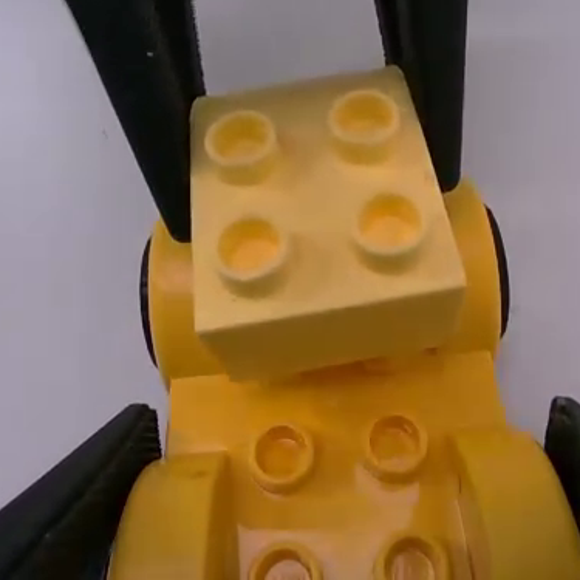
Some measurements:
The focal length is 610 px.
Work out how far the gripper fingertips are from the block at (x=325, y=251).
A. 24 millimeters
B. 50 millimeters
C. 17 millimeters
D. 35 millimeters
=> D
